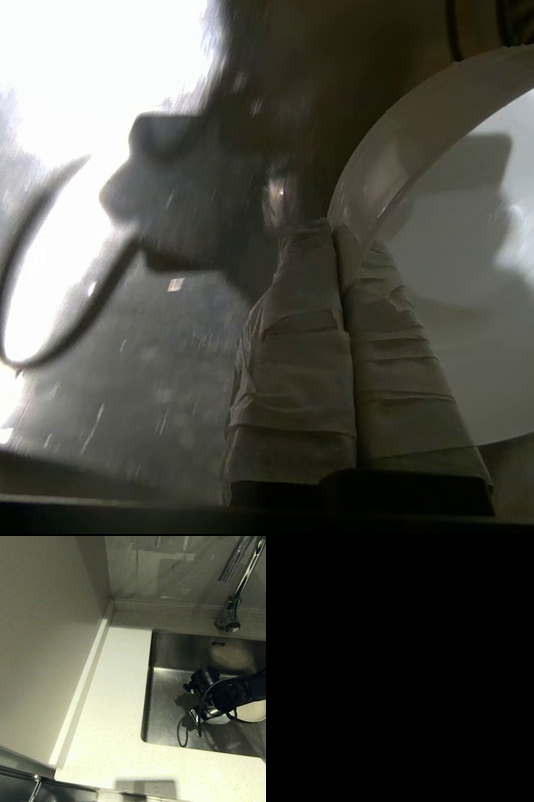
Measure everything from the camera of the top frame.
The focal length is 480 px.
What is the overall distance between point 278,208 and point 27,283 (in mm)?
95

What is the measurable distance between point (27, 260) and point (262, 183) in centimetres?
8.9

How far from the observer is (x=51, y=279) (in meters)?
0.173

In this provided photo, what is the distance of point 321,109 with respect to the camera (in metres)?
0.168

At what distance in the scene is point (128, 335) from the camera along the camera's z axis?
7.63 inches

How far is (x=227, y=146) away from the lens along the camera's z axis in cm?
17.2

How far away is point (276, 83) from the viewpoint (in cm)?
16.2

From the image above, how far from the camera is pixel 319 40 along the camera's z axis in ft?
0.521

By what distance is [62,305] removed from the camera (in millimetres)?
179

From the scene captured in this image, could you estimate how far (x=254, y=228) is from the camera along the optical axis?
18.6 cm

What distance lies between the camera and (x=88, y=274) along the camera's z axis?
0.577 ft

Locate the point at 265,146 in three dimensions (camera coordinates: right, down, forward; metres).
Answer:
(-0.001, -0.042, 0.169)

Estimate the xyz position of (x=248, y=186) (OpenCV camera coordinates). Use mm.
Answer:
(-7, -30, 178)

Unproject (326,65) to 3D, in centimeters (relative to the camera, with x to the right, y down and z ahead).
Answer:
(2.0, -6.9, 16.2)
